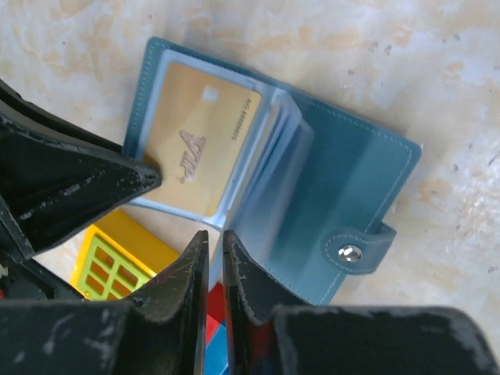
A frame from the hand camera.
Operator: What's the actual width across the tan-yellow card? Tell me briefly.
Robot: Roughly 5.4 centimetres.
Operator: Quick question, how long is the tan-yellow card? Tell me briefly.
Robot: Roughly 8.5 centimetres at its longest.
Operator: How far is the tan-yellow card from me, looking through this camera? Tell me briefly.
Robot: Approximately 19.5 centimetres.
